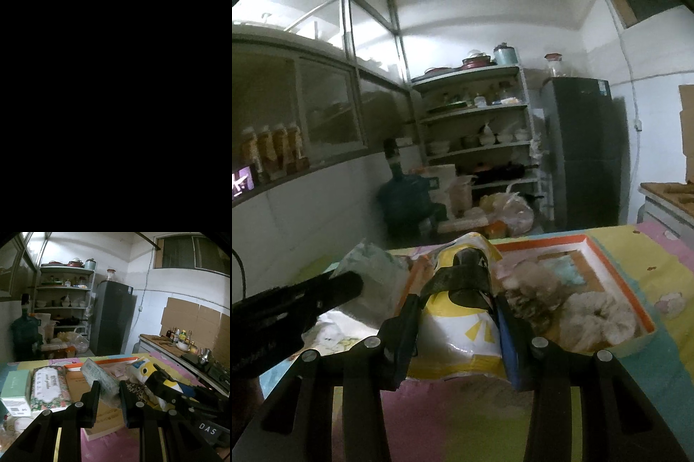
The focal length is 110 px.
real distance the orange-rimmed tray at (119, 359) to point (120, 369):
95 mm
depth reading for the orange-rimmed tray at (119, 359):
404 mm
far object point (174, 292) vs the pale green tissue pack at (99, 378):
Point (174, 292)
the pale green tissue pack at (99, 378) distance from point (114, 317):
1912 mm
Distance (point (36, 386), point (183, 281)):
1882 mm
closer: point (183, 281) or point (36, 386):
Point (36, 386)
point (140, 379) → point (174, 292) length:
1721 mm
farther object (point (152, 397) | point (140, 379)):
Point (152, 397)
